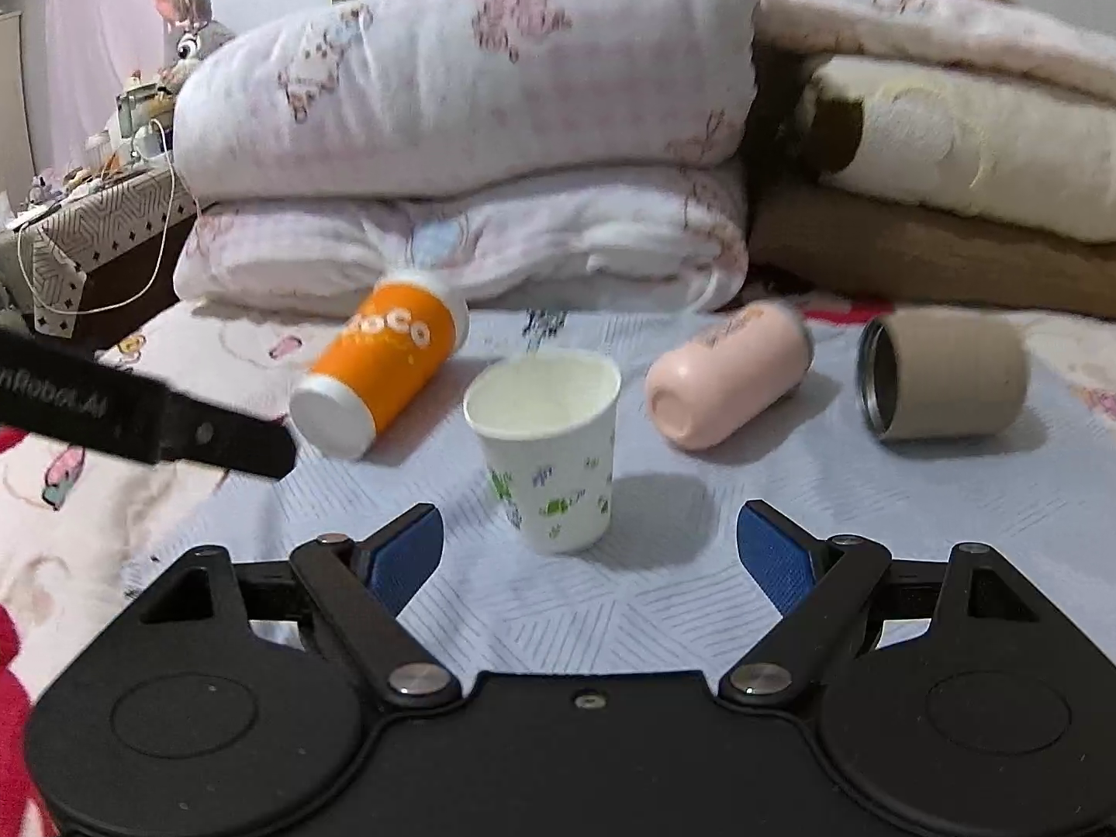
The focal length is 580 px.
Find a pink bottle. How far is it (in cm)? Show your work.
Position in the image: (723, 382)
Edge pixels: (706, 332), (757, 417)
Span in pixels = sqrt((757 - 706)**2 + (417 - 332)**2) = 99 px
Physical span ~ 5.8 cm
Depth = focal length * physical span / span in pixels = 580 * 5.8 / 99 = 34.0 cm
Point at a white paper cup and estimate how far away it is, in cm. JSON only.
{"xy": [551, 445], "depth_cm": 23.0}
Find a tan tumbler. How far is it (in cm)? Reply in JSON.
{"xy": [943, 375], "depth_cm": 28.4}
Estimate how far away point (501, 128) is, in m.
0.45
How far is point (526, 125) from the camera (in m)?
0.45
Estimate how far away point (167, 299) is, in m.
1.04
